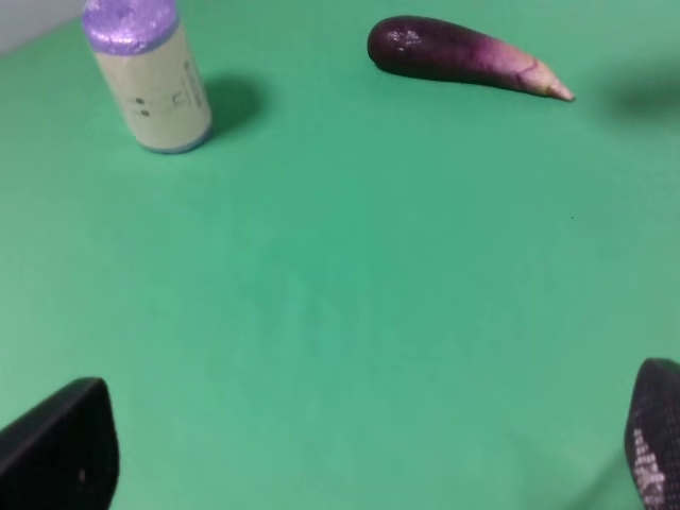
<question>Estimate the distance from the camera to the spot at pixel column 286, row 296. Report lengths in millimeters. Roughly is fine. Number only.</question>
<answer>445</answer>
<question>Which lies at the greater depth: the spot at pixel column 369, row 69 or the spot at pixel column 125, row 368?</question>
<answer>spot at pixel column 369, row 69</answer>
<question>Find the distance between the spot at pixel column 128, row 421 and the camera. Report lengths in millimeters. Roughly is fine. Number only.</question>
<answer>404</answer>
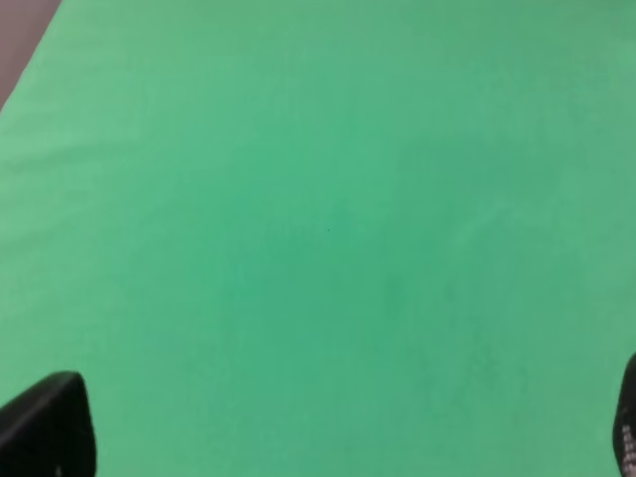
<question>Estimate the distance from the camera to the spot at pixel column 172, row 121. Report lengths in millimeters. Roughly is fine. Number only.</question>
<answer>434</answer>
<question>Which lies at the greater depth: the spot at pixel column 333, row 12 or the spot at pixel column 300, row 198?</question>
<answer>spot at pixel column 333, row 12</answer>
<question>Find the distance between the spot at pixel column 511, row 66 and the camera. Report lengths in millimeters. Roughly is fine. Number only.</question>
<answer>477</answer>
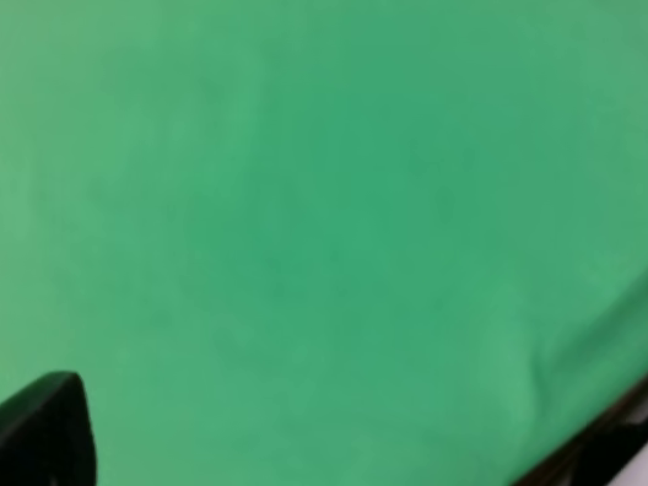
<question>Estimate the distance from the camera to the spot at pixel column 383, row 158. Report lengths in millimeters. Roughly is fine. Number only.</question>
<answer>382</answer>
<question>Find the distance between the spot at pixel column 309, row 30 and the camera. Report lengths in millimeters. Roughly is fine. Number only.</question>
<answer>413</answer>
